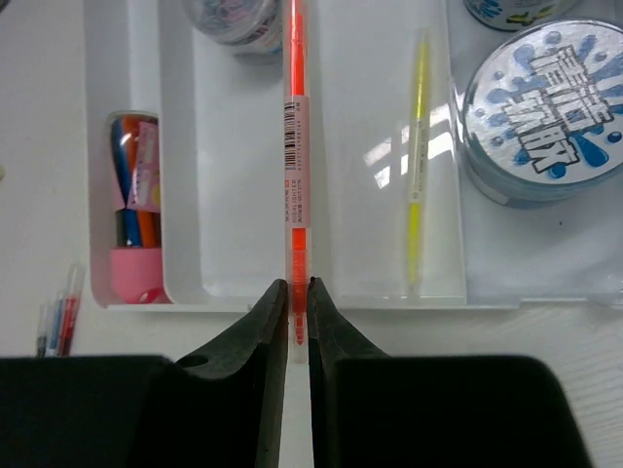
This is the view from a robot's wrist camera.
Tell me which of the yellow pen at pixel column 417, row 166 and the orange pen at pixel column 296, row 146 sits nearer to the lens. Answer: That would be the orange pen.
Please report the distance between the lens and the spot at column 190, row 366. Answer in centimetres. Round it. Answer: Approximately 7 centimetres.
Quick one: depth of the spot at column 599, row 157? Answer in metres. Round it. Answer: Estimated at 0.13 metres.
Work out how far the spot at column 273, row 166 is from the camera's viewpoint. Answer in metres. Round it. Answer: It's 0.26 metres away.
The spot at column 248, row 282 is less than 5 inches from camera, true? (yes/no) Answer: no
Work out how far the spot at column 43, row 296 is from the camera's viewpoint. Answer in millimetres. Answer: About 356 millimetres from the camera.
